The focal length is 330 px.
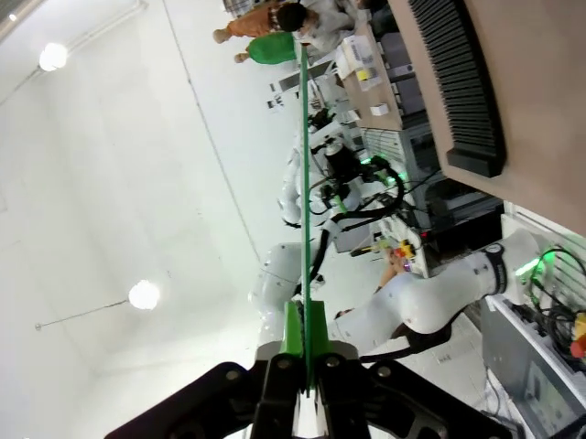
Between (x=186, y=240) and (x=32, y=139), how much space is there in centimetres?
337.8

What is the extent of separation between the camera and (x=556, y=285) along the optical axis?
1.999 feet

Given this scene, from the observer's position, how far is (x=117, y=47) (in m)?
4.43

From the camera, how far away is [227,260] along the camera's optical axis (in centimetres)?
557.5

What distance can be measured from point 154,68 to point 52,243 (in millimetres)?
3334

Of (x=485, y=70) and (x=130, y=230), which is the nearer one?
(x=485, y=70)

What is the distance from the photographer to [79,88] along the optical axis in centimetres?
445.5

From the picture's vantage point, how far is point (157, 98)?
4760mm

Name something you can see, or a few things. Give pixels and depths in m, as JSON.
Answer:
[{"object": "black ribbed slotted rack", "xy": [458, 83], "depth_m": 0.535}]

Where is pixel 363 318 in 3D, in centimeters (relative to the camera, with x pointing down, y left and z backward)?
(21.2, -15.8, -74.2)

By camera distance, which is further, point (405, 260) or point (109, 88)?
point (109, 88)

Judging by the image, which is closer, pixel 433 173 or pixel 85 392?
pixel 433 173

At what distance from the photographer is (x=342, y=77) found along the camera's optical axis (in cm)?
224.8

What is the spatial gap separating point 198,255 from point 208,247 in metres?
0.23

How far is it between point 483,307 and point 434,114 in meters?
0.70

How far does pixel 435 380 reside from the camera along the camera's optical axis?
2733mm

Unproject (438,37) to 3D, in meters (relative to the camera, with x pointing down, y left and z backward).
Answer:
(-0.370, -0.277, -0.524)

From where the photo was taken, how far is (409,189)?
1729 millimetres
